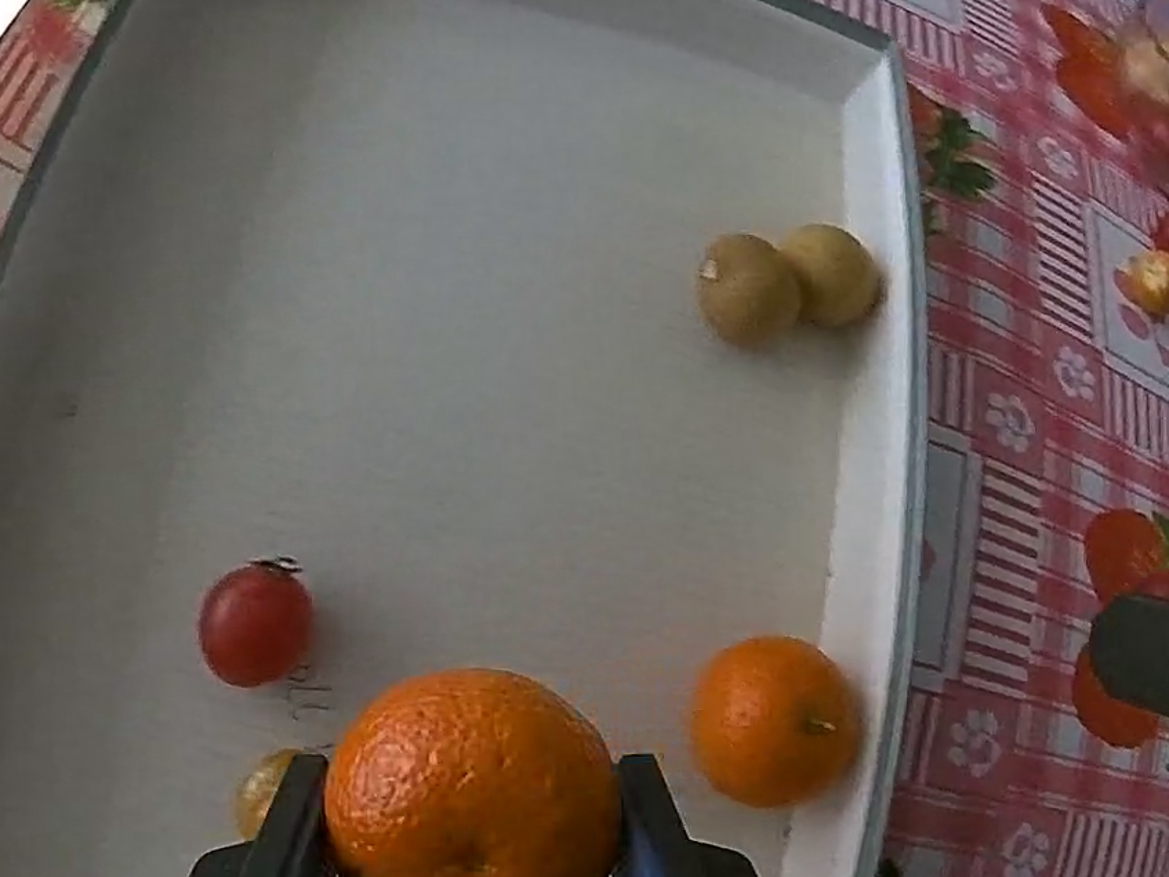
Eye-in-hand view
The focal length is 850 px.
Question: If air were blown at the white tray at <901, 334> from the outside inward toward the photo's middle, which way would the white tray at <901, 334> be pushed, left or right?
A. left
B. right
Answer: A. left

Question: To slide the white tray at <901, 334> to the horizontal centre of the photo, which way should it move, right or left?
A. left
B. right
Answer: A. left

